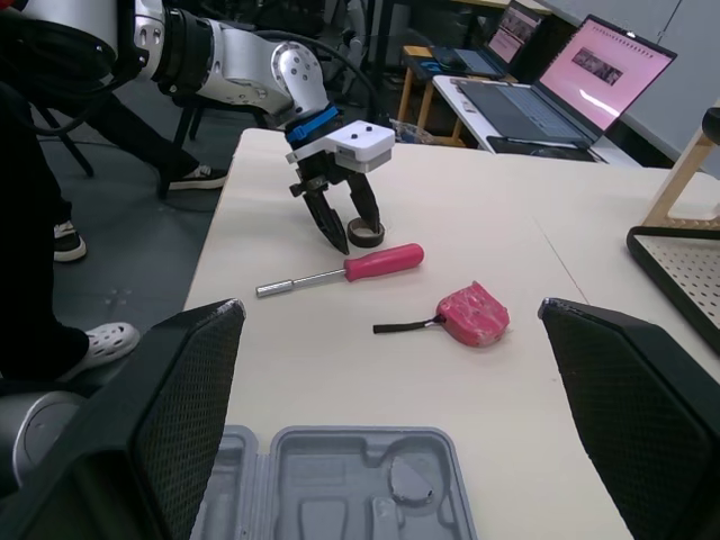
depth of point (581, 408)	8.7 centimeters
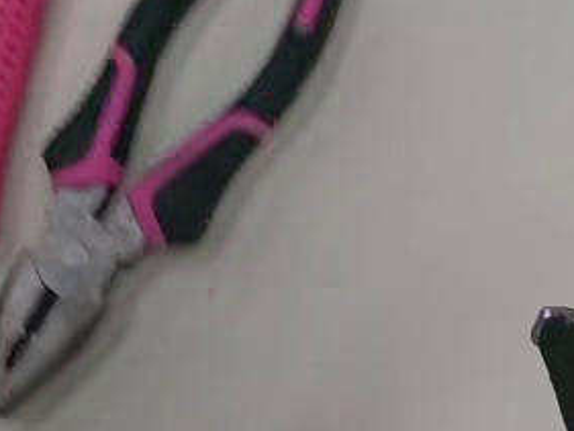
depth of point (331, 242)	21.6 centimeters
